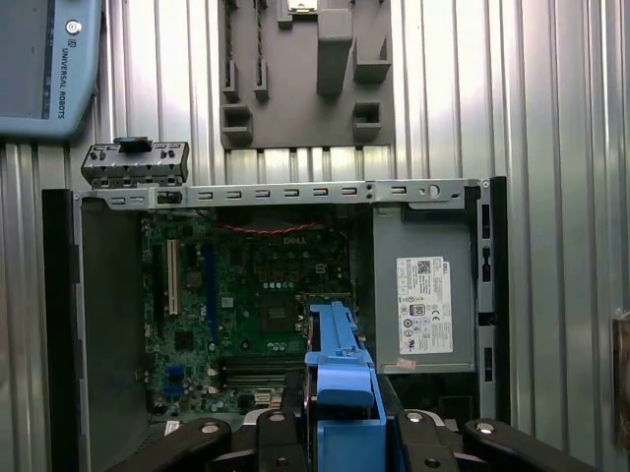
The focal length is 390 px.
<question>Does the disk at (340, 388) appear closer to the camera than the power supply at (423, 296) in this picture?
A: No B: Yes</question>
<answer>B</answer>
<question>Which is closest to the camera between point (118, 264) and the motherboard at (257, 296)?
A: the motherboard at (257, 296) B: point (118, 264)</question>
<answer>B</answer>
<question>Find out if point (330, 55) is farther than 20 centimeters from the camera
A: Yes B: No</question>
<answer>A</answer>
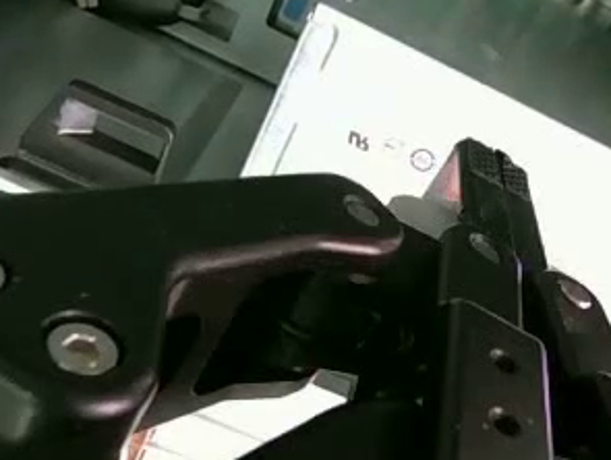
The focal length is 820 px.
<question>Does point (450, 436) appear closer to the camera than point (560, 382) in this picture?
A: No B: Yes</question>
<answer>B</answer>
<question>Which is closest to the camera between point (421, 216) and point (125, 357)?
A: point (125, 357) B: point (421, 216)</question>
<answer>A</answer>
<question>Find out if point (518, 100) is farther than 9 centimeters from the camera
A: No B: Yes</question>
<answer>B</answer>
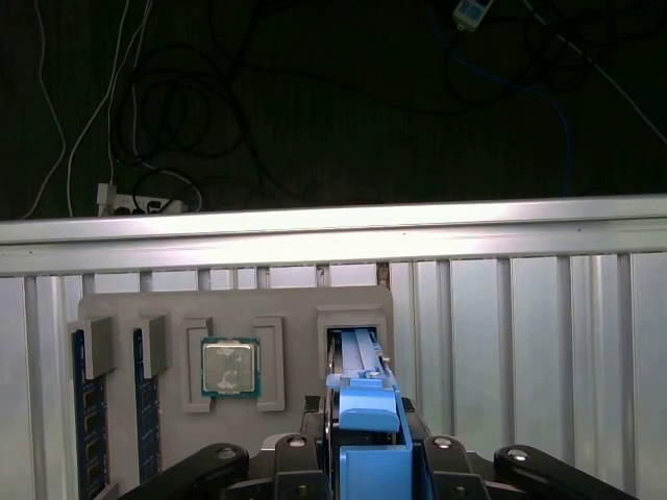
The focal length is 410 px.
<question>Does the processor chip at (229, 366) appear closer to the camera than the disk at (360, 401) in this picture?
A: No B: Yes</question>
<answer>A</answer>
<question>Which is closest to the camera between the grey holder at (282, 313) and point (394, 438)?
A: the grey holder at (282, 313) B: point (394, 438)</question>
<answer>B</answer>
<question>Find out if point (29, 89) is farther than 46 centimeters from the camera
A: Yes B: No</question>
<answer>A</answer>
